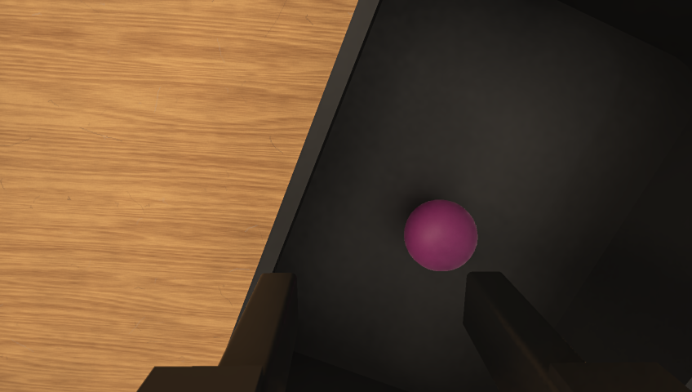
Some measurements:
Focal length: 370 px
Gripper vs the bin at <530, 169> in the camera picture: move up or move down to point straight at it?
up
Estimate the gripper-frame move that brings the fingertips to the surface at <16, 207>.
left: 0.231 m, then up: 0.000 m, then forward: 0.121 m
To line the hand up with the surface at <15, 1>, how far left or right, and how far up or down?
left: 0.202 m, then up: 0.124 m
Say whether the ball is less than 0.055 m from the pincer tips.
no
How much distance separates the camera from the bin?
roughly 0.232 m
Robot self-check: advance 0.28 m in gripper direction; still short of the surface at <15, 1>?
no
